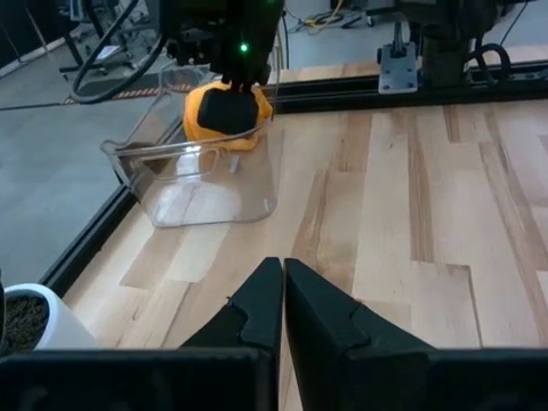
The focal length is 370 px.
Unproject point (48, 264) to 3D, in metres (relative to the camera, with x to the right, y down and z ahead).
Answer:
(-1.106, 0.288, 1.724)

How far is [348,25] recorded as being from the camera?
361.5cm

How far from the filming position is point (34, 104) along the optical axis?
3629 millimetres

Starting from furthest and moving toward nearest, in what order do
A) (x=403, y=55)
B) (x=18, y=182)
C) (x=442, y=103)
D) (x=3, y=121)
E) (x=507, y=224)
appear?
(x=3, y=121) > (x=18, y=182) > (x=403, y=55) > (x=442, y=103) > (x=507, y=224)

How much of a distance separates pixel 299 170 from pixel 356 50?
2.961 meters

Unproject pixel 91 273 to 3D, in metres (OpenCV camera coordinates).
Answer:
(-0.189, 0.070, 0.369)

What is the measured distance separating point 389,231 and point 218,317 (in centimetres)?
30.2

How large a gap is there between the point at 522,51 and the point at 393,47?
0.180 metres

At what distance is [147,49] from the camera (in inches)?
165.69

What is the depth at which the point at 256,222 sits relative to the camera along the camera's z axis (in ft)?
1.278

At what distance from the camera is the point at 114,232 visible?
41.5 cm

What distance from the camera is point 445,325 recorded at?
10.57 inches

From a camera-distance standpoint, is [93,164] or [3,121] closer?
[93,164]

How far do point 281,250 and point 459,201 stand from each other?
0.175 meters

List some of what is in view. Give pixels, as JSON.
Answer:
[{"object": "clear basket", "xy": [188, 188]}]

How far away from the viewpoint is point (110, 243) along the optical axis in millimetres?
400

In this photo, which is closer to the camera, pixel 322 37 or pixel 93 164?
pixel 93 164

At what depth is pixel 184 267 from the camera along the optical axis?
13.92 inches
